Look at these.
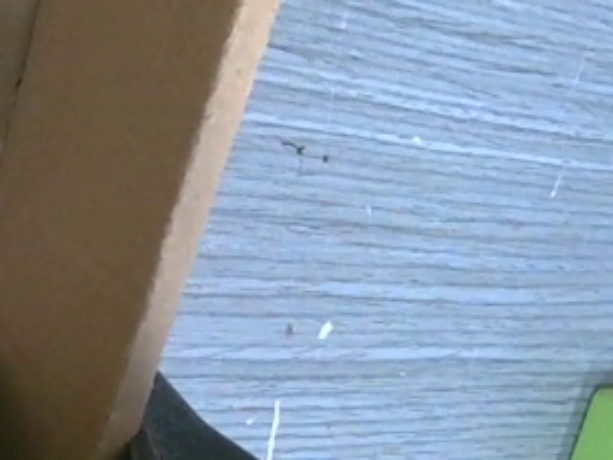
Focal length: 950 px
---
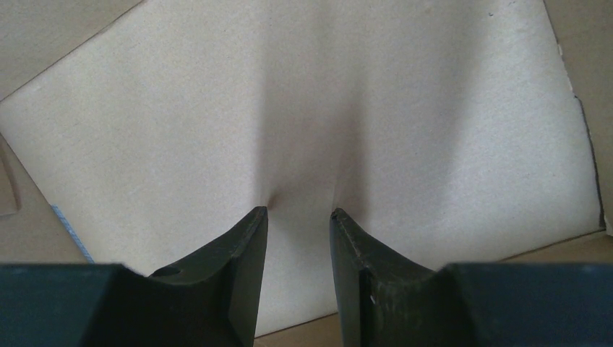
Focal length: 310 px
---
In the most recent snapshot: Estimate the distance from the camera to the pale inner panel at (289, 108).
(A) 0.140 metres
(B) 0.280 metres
A
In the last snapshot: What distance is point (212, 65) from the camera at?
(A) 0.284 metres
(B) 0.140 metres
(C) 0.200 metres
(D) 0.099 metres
B
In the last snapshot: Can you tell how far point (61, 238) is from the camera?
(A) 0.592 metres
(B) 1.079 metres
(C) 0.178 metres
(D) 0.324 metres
C
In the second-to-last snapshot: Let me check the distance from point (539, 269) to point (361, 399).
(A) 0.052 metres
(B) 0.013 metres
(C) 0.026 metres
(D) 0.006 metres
A
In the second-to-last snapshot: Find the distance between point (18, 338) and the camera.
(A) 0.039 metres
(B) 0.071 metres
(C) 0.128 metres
C
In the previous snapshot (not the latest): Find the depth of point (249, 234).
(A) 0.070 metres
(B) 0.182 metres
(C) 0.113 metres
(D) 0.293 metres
B
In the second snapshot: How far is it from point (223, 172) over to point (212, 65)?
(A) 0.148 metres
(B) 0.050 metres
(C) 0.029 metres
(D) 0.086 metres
B
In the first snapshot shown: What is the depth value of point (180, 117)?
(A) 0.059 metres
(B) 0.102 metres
B
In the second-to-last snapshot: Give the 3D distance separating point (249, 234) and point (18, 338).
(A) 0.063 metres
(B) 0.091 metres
A
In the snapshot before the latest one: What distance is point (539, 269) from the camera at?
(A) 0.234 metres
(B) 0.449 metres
A
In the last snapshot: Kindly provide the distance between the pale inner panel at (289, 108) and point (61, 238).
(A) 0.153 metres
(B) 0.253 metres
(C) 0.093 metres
A
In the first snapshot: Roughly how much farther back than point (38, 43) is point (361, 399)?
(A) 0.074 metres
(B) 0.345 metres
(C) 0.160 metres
A
